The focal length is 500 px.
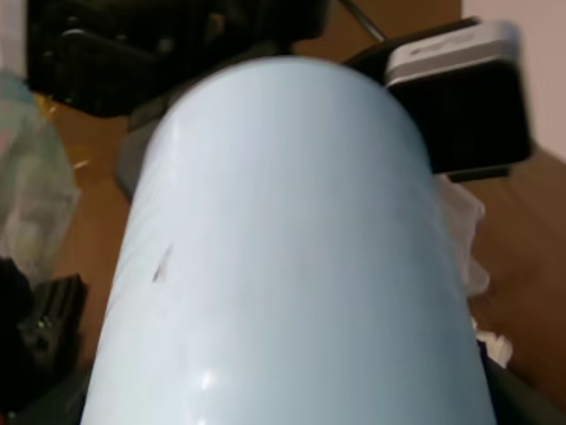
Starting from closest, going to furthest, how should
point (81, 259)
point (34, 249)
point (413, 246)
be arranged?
point (413, 246), point (81, 259), point (34, 249)

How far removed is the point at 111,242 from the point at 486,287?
1.775 ft

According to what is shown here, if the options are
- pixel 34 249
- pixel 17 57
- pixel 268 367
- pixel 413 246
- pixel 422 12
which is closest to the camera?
pixel 268 367

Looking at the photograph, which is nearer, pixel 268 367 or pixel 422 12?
pixel 268 367

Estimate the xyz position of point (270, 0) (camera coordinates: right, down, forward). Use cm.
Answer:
(-0.6, -9.0, 21.0)

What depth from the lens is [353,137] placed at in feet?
0.32

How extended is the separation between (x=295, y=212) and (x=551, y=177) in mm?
746

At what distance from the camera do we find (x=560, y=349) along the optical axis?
1.505ft

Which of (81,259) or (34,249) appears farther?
(34,249)

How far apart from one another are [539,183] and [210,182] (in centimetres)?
73.0

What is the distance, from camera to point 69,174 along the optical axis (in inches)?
39.38

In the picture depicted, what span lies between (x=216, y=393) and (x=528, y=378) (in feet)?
1.49

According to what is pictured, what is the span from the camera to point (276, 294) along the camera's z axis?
2.86 inches

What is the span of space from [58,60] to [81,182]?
0.82 m

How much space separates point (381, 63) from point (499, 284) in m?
0.44

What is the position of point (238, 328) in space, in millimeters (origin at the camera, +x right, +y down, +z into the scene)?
(-6, 16, 70)

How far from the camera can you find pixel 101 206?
89.2 centimetres

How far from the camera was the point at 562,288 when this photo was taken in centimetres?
52.6

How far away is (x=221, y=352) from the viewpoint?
68 millimetres

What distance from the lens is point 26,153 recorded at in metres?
0.96

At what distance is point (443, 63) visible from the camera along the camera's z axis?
0.16 metres

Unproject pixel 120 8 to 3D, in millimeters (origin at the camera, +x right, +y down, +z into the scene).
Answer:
(-74, -94, 225)

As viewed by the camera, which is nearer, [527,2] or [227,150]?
[227,150]
